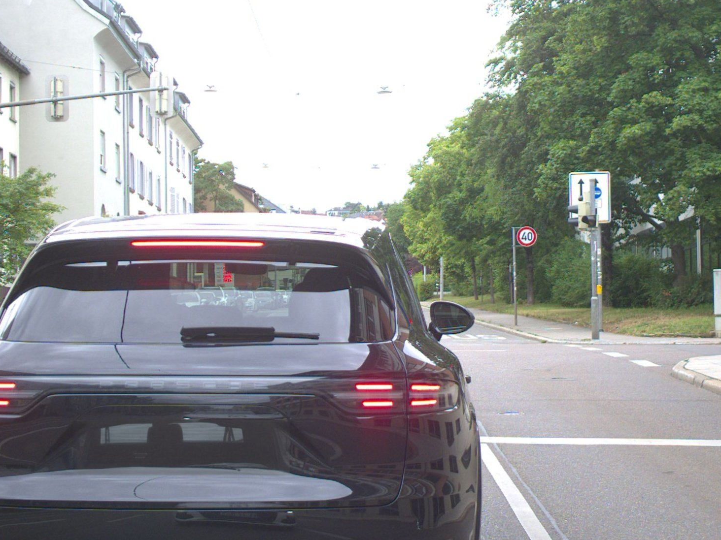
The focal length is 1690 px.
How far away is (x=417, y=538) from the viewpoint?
5379 mm

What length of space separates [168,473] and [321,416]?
0.51 metres

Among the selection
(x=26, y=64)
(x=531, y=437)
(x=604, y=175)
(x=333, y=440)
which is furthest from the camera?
(x=26, y=64)

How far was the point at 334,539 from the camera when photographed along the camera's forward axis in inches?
207

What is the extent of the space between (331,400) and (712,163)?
1412 inches

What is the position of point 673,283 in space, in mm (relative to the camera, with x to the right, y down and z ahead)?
(10057, 441, 54157)

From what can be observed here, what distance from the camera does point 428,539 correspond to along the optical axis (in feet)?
17.5

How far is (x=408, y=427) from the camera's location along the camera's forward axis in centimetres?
543

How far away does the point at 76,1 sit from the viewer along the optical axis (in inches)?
2711

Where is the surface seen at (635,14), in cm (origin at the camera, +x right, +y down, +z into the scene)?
(710, -657, 4358)

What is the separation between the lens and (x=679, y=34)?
137 ft

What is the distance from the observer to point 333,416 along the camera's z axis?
534cm

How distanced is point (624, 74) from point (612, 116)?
116 cm

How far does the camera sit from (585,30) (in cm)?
4372

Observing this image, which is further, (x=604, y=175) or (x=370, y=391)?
(x=604, y=175)

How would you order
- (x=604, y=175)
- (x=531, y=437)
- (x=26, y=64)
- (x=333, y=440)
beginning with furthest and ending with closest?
(x=26, y=64)
(x=604, y=175)
(x=531, y=437)
(x=333, y=440)

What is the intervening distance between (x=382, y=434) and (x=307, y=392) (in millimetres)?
298

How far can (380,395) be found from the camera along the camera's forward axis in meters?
5.33

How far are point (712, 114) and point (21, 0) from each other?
3706cm

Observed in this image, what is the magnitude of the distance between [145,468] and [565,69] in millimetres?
47833

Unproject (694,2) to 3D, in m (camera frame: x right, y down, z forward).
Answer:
(9.19, -7.31, 46.31)

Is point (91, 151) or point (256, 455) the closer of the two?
point (256, 455)

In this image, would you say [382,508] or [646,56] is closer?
[382,508]
